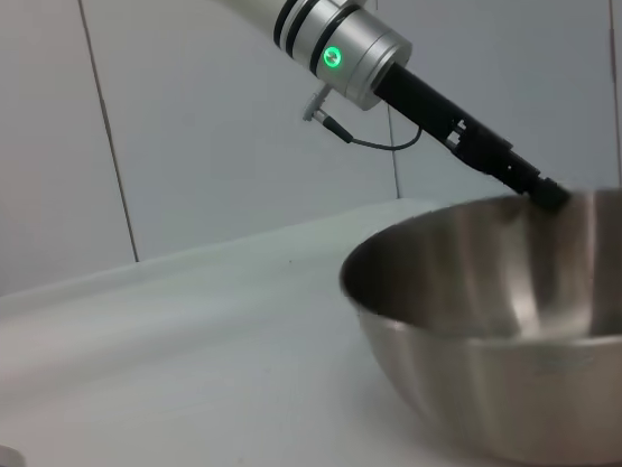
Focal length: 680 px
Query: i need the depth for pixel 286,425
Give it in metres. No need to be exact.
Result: about 0.41 m
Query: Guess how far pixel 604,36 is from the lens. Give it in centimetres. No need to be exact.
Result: about 65 cm
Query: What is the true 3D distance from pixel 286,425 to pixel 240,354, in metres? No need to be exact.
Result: about 0.13 m
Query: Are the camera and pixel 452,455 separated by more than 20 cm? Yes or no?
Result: yes
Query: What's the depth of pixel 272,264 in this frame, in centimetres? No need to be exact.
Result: about 79 cm
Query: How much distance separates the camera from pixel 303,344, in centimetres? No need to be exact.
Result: about 53 cm
